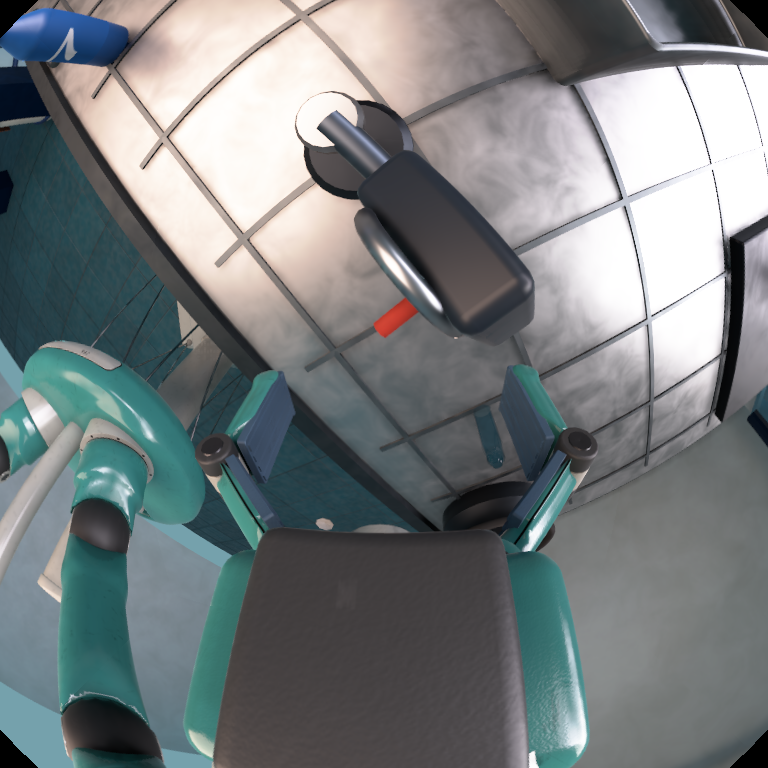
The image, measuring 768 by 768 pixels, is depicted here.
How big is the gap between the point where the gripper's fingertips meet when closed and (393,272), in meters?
0.052

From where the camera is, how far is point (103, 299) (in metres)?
1.193

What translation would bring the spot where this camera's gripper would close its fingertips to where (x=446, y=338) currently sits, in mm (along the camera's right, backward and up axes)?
(72, -238, 58)

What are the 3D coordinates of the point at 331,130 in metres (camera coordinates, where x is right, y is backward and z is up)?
(-0.028, -0.125, 0.134)

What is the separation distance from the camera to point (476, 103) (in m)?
0.211

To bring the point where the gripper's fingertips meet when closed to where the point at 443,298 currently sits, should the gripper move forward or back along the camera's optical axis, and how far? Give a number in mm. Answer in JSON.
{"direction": "back", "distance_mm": 29}

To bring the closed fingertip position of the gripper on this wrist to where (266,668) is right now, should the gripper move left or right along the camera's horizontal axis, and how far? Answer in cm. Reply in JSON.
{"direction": "left", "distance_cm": 1.7}

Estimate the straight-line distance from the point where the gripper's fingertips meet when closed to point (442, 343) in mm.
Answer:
257

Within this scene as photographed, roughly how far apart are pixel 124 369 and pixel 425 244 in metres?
0.558

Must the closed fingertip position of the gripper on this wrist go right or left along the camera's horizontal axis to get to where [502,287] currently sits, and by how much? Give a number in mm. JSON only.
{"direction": "right", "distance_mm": 35}

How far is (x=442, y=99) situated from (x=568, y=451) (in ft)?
1.059

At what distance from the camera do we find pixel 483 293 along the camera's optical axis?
0.328 ft

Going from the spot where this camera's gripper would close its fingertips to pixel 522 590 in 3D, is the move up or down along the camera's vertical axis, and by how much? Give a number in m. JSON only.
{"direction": "down", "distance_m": 0.034}

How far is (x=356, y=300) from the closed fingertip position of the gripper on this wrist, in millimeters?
238

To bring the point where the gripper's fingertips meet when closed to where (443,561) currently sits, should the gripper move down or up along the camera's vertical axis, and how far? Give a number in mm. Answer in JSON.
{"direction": "down", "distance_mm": 18}

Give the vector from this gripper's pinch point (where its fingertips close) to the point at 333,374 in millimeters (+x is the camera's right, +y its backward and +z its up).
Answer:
(-72, -275, 15)

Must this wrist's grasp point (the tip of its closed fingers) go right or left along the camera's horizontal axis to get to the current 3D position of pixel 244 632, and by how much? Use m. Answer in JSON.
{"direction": "left", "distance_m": 0.020}

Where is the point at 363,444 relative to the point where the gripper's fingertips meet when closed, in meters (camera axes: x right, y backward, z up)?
(-0.038, -0.353, -0.094)

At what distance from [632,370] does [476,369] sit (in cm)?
27.4

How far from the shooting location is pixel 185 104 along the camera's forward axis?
198 mm
